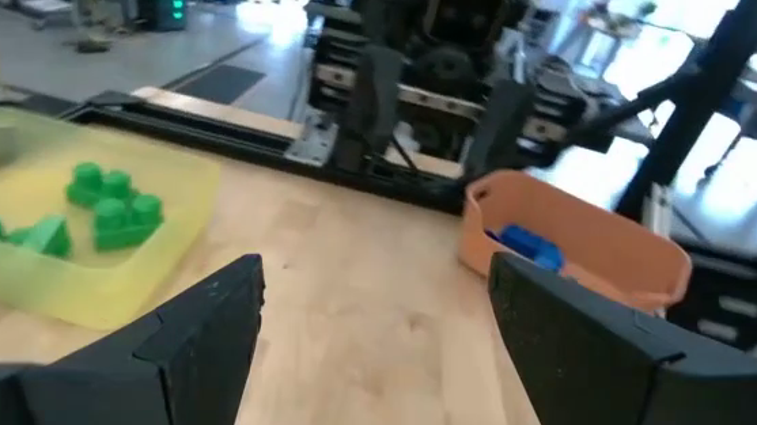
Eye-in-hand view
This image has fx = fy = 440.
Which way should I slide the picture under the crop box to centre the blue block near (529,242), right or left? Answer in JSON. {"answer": "left"}
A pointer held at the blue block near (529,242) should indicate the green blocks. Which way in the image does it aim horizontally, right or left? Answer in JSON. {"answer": "left"}
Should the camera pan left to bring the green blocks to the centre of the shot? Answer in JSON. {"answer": "yes"}
